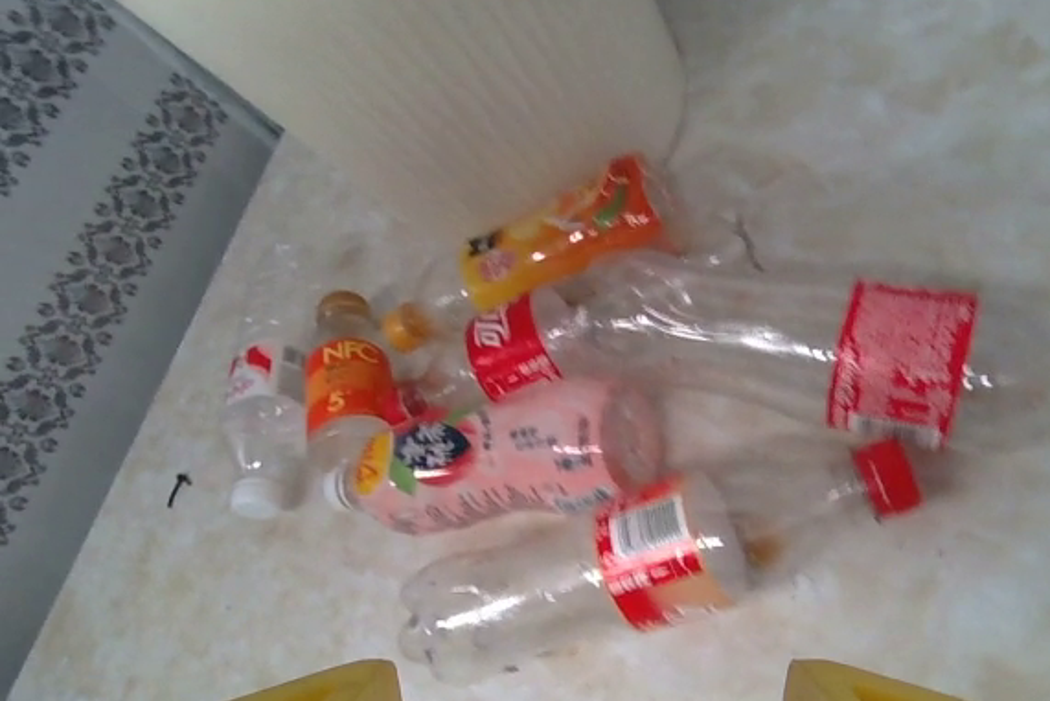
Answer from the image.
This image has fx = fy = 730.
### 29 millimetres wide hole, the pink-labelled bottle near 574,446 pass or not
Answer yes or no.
no

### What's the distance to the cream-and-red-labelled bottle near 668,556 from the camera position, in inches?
Maybe 11.4 inches.

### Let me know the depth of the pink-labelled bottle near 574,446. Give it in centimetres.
It's roughly 33.1 centimetres from the lens.

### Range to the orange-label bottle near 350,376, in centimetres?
It's 46.4 centimetres away.

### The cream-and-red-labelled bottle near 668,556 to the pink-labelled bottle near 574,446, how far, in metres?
About 0.071 metres apart.

